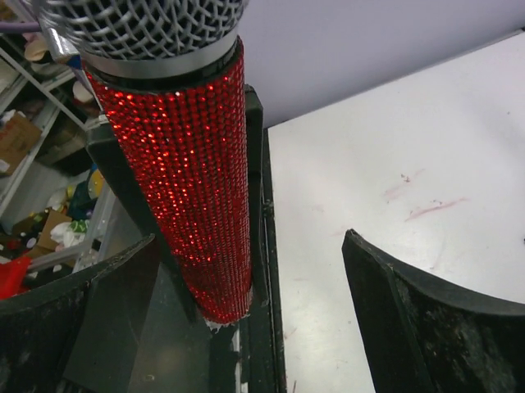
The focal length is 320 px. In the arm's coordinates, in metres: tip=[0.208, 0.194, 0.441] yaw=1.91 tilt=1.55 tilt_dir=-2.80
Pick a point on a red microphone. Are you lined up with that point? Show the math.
Red microphone: pixel (165, 65)
Going straight down, the gripper lands at: (251, 240)
Offset right in the picture ≈ 0.022 m (measured in the arm's xy plane; from this camera angle, the point appears left of the landing spot)
Offset up in the picture ≈ -0.010 m (measured in the arm's xy plane; from this camera angle, the point appears above the landing spot)
Picture right, in the arm's axes = (cos(yaw), sin(yaw)) = (cos(1.91), sin(1.91)) = (-0.333, 0.943)
Picture up, in the arm's axes = (-sin(yaw), cos(yaw)) = (-0.943, -0.333)
Move = offset right × picture right + offset up × picture up = 0.022 × (-0.333, 0.943) + (-0.010) × (-0.943, -0.333) = (0.002, 0.024) m
Target = tip + move = (0.208, 0.194) + (0.002, 0.024) = (0.210, 0.218) m
Distance to move = √(0.002² + 0.024²) = 0.024 m
Lined up (within 0.02 m)? 0.024 ≥ 0.02, so no
